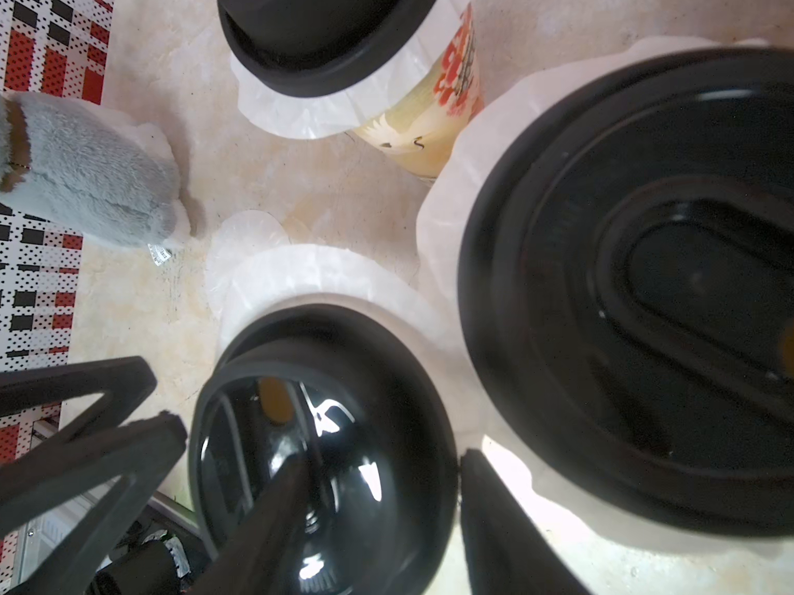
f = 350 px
If a scanner read this picture from top to bottom, which of the round black plastic lid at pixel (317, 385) or the grey plush toy would get scanned last? Answer: The round black plastic lid.
The grey plush toy lands on which side, right or left, if the image is flipped side-to-side? Answer: Right.
If a cloth were dragged sideways across the view toward the left, which would be the final one it met, the round black plastic lid or the grey plush toy? Answer: The grey plush toy.
With view-space z negative in front of the camera, would the round black plastic lid or the grey plush toy have a z of greater magnitude? Answer the round black plastic lid or the grey plush toy. Answer: The grey plush toy.
